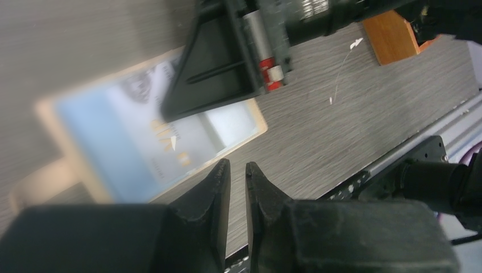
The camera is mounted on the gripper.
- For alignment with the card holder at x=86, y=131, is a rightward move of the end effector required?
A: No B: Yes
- A
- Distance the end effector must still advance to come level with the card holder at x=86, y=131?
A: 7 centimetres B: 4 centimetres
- B
